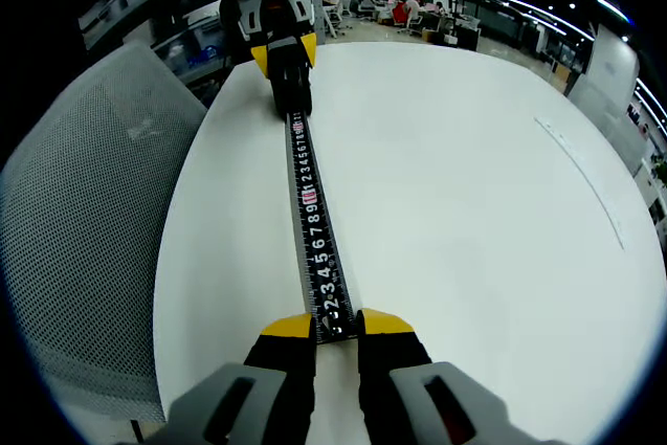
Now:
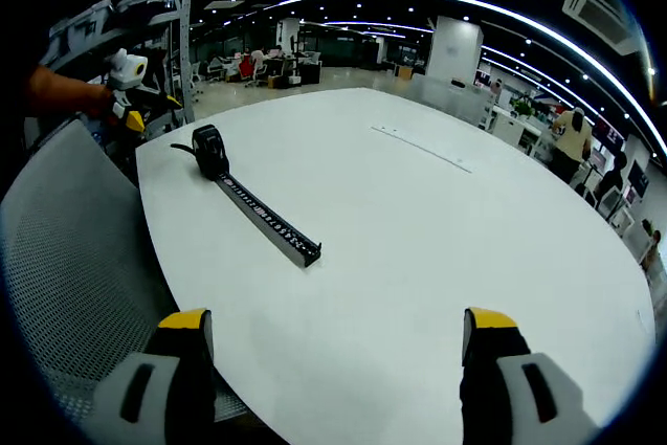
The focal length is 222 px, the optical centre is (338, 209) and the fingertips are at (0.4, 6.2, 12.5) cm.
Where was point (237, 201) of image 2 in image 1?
[290, 166]
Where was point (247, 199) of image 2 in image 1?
[305, 167]
